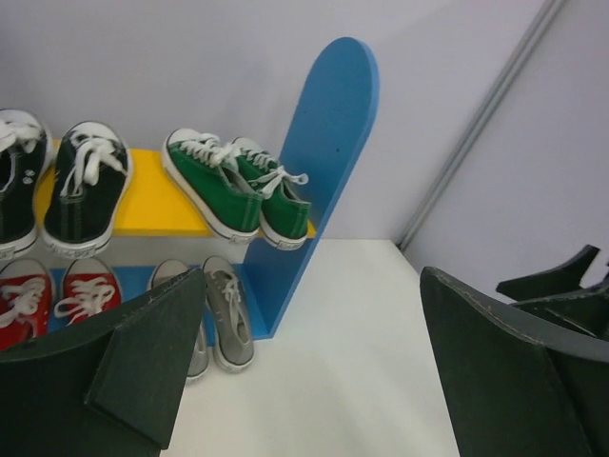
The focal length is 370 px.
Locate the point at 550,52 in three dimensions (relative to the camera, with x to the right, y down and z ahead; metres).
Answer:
(0.560, -0.409, 0.852)

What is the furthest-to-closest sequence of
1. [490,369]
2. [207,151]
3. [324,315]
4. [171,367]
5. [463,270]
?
[463,270], [324,315], [207,151], [171,367], [490,369]

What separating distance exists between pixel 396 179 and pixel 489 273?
13.84 inches

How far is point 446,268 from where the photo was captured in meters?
1.091

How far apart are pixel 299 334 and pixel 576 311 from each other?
1.692 ft

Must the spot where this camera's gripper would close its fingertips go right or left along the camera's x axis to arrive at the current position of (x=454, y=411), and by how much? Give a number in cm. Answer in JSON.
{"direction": "right", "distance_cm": 4.4}

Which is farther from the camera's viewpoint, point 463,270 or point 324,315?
point 463,270

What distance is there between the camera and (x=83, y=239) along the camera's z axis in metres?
0.375

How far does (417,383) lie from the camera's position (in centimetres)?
77.6

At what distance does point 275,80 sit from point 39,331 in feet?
1.864

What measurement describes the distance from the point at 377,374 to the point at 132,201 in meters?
0.568

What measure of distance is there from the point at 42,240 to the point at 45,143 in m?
0.150

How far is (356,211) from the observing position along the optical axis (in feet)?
3.470

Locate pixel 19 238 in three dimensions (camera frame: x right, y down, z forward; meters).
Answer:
(-0.277, 0.009, 0.351)

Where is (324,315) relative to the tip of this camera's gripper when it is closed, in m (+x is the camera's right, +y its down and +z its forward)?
(0.032, 0.175, 0.687)

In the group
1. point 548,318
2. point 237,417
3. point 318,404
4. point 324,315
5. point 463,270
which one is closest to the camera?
point 548,318

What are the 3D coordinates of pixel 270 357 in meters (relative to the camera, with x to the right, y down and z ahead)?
(-0.073, 0.243, 0.702)

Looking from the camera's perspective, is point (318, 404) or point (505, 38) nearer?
point (318, 404)

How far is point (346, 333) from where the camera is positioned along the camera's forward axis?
0.818 metres

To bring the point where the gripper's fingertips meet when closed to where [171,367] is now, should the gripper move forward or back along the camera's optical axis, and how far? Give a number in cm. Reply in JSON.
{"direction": "back", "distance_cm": 3.5}

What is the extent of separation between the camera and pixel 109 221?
41.4cm

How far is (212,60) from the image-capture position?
64.8 cm

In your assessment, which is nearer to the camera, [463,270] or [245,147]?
[245,147]

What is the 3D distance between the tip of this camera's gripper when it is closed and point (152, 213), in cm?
39.5

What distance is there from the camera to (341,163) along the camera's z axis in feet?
1.749

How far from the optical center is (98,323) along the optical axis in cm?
9.0

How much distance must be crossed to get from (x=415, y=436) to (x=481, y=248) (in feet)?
1.753
